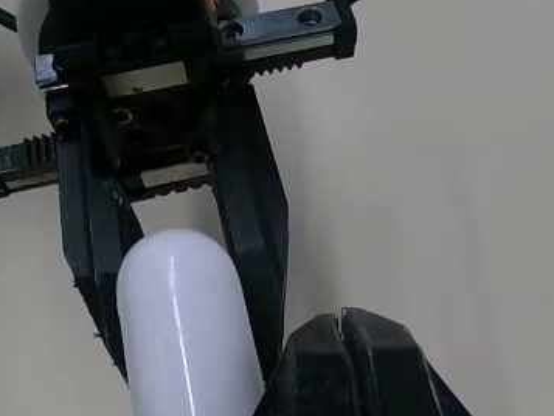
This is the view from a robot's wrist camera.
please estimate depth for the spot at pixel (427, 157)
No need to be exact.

31 cm

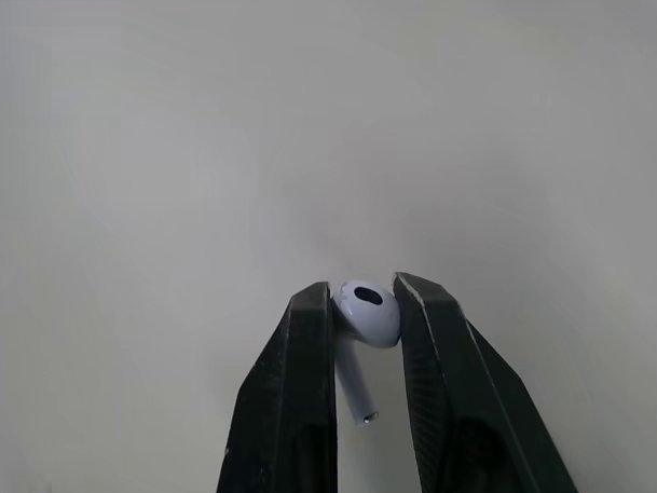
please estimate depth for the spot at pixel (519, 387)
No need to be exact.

6 cm

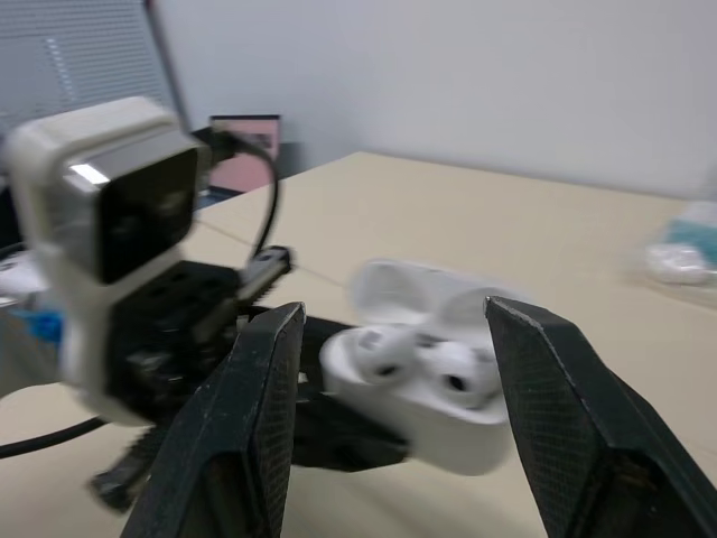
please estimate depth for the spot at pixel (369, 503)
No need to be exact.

24 cm

